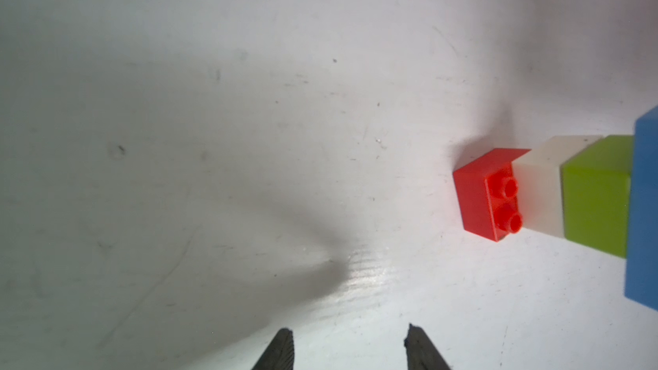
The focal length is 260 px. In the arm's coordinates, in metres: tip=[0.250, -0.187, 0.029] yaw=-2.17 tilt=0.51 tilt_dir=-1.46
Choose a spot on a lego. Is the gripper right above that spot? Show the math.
Lego: at (486, 183)
Spot straight below the gripper: (334, 310)
Gap right in the image ≈ 0.060 m
Gap up in the image ≈ 0.052 m
Image right, in the arm's axes = (cos(yaw), sin(yaw)) = (cos(-2.17), sin(-2.17)) = (-0.564, -0.826)
Image up, in the arm's axes = (-sin(yaw), cos(yaw)) = (0.826, -0.564)
Move = gap right × image right + gap up × image up = 0.060 × (-0.564, -0.826) + 0.052 × (0.826, -0.564) = (0.009, -0.079) m
Target = tip + move = (0.250, -0.187) + (0.009, -0.079) = (0.259, -0.266) m
Distance to move = √(0.009² + (-0.079)²) = 0.080 m
Lined up (within 0.02 m)? 0.080 ≥ 0.02, so no
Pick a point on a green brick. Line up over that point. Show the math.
Green brick: at (596, 174)
Spot straight below the gripper: (334, 310)
Gap right in the image ≈ 0.074 m
Gap up in the image ≈ 0.057 m
Image right, in the arm's axes = (cos(yaw), sin(yaw)) = (cos(-2.17), sin(-2.17)) = (-0.564, -0.826)
Image up, in the arm's axes = (-sin(yaw), cos(yaw)) = (0.826, -0.564)
Move = gap right × image right + gap up × image up = 0.074 × (-0.564, -0.826) + 0.057 × (0.826, -0.564) = (0.005, -0.093) m
Target = tip + move = (0.250, -0.187) + (0.005, -0.093) = (0.255, -0.280) m
Distance to move = √(0.005² + (-0.093)²) = 0.093 m
Lined up already (within 0.02 m)? 0.093 ≥ 0.02, so no
